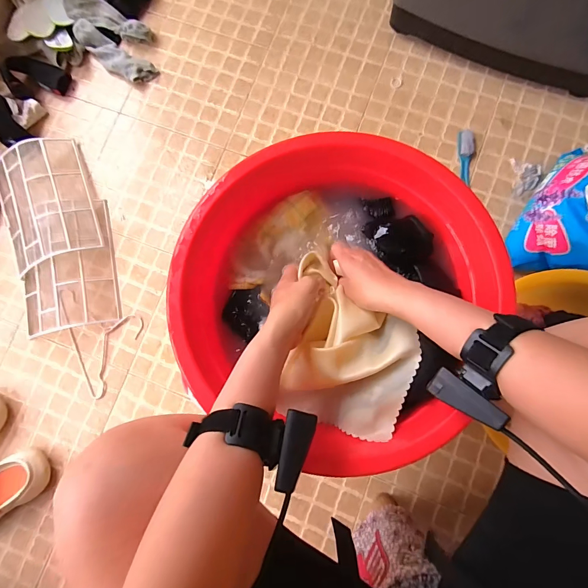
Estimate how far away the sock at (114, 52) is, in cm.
90.2
